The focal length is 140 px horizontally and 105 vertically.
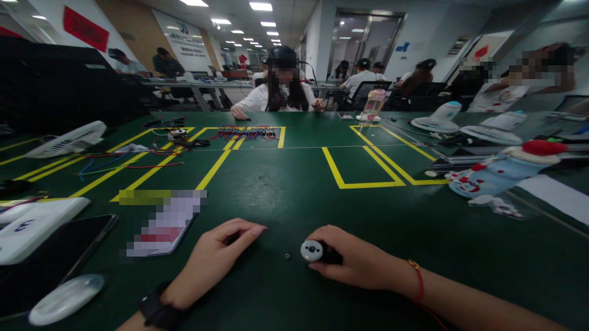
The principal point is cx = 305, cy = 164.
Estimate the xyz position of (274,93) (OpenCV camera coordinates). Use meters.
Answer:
(-0.221, -0.678, 1.019)

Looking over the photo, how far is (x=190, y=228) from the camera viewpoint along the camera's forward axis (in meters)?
0.277

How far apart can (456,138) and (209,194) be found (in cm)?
97.1

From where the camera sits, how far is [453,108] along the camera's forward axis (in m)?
0.700

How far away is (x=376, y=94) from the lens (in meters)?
0.661

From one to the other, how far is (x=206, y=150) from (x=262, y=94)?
0.787m

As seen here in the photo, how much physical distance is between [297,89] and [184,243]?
4.037 feet

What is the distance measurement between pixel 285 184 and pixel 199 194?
0.685 feet

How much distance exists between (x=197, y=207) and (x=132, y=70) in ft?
15.268

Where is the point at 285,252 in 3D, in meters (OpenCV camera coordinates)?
(-0.034, 0.200, 0.244)

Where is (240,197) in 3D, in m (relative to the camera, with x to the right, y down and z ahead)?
(-0.157, 0.109, 0.348)

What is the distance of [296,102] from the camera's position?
104.6cm

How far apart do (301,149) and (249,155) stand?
199 mm

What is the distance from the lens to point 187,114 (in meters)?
0.923

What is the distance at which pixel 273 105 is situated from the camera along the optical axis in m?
1.045

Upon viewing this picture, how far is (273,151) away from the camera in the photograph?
549mm

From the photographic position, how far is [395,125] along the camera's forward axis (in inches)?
32.07

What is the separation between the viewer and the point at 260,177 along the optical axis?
1.368 feet
